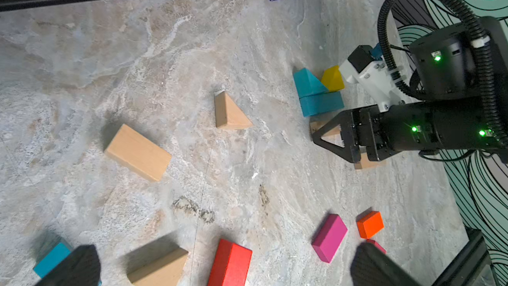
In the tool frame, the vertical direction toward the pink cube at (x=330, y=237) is down.
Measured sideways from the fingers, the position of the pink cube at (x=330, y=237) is 152 millimeters to the right.
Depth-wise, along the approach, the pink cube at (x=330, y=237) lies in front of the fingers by 190 millimeters.
